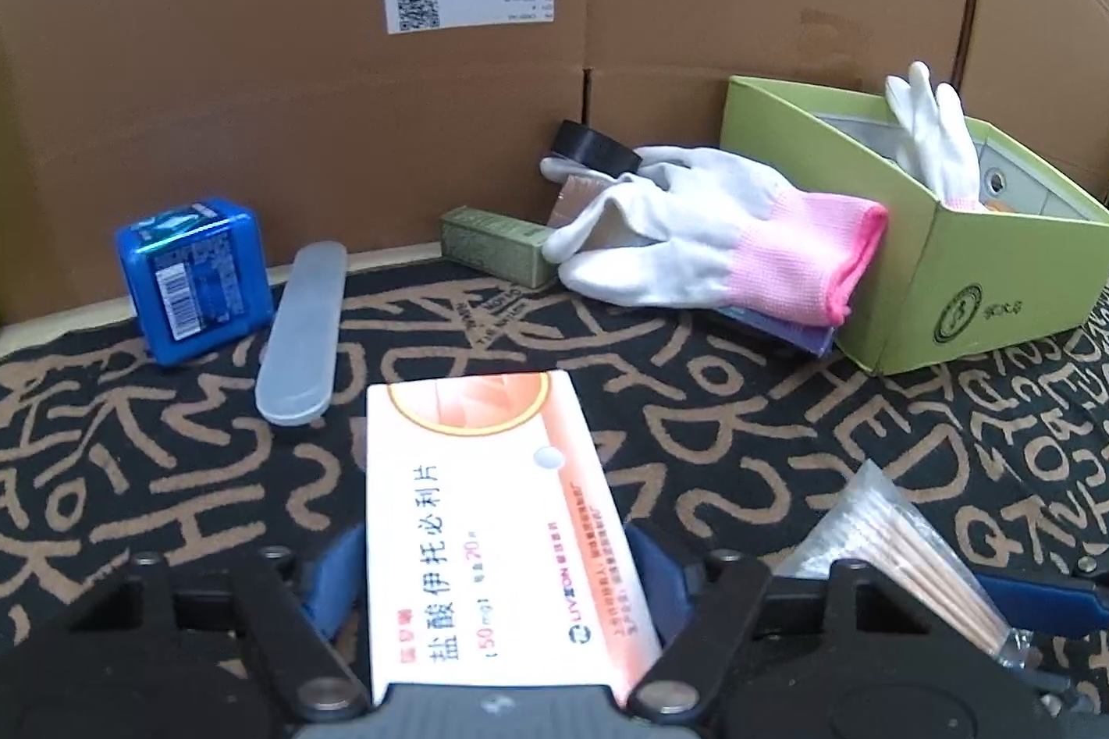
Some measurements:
[request] Would the blue pack located at (193,265) appear on the left or right if this photo were shown unmirrored?
1: right
2: left
[reply] 2
[request] To bring the blue pack located at (193,265) to the middle of the view, should the viewport pan left or right?
1: right
2: left
[reply] 2
